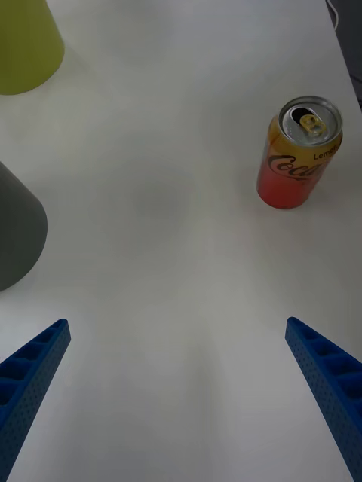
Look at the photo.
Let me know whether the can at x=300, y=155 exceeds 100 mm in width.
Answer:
No
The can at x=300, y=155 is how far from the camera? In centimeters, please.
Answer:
Around 25.9 cm
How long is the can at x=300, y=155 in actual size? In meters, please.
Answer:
Around 0.128 m
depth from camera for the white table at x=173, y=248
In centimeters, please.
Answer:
Around 36.6 cm
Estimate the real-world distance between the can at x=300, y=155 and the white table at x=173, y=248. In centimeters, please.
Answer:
Around 17.7 cm
